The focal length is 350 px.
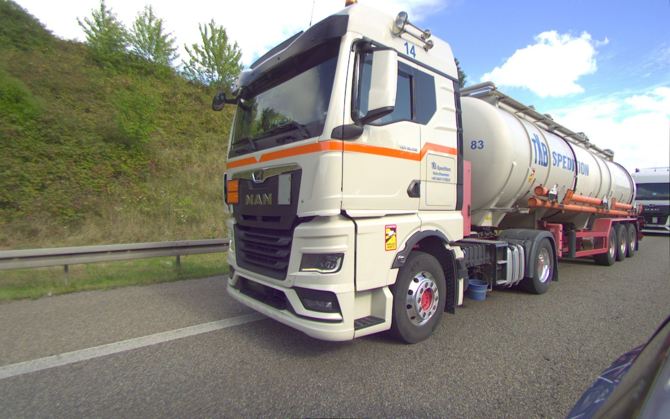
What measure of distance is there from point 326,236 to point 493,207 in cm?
407

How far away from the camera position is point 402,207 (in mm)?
3609

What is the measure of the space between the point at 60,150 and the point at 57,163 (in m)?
0.50

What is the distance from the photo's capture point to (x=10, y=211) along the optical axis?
8.65 m

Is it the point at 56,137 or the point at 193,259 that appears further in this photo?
the point at 56,137

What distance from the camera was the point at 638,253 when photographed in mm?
11343

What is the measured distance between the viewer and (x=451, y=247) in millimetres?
4195

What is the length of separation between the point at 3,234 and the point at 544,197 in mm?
11985

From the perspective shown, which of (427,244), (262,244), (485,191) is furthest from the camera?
(485,191)

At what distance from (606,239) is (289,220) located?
911 cm

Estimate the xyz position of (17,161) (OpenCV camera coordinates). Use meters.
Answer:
(-8.95, -1.22, 9.90)

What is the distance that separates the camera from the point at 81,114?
13.8m

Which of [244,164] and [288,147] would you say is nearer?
[288,147]

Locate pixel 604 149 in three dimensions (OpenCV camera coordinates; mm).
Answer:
(8800, -1742, 11143)

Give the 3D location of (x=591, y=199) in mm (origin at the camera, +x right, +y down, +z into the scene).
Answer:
(6001, -135, 7960)

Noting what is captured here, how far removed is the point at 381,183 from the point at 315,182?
2.18ft

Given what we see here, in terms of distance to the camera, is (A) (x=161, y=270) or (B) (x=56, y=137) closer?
(A) (x=161, y=270)

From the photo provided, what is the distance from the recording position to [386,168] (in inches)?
135

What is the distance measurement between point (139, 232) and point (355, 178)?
369 inches

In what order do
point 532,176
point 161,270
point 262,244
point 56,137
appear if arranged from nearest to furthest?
1. point 262,244
2. point 532,176
3. point 161,270
4. point 56,137

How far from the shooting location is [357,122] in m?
3.23

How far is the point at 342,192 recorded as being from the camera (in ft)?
9.99

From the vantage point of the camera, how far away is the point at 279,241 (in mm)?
3682
